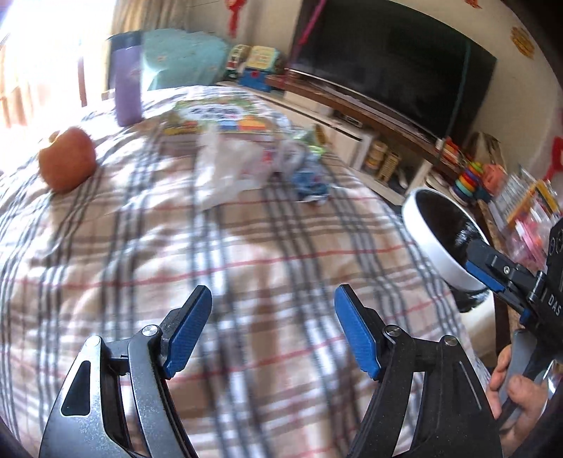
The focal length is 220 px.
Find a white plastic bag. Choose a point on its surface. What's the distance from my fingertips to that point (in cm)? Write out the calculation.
Where the fingertips would meet: pixel (270, 288), depth ~ 13.1 cm
White plastic bag: pixel (229, 166), depth ~ 18.5 cm
Ahead = object depth - fingertip depth = 18.5 - 13.1 = 5.4 cm
Right of the fingertips ~ -3.7 cm
Down from the fingertips ~ -9.3 cm
Total distance = sqrt(ahead**2 + right**2 + down**2) = sqrt(5.4**2 + (-3.7)**2 + (-9.3)**2) = 11.4 cm
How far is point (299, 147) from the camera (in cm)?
21.8
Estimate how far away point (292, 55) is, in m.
1.039
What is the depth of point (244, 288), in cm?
15.7
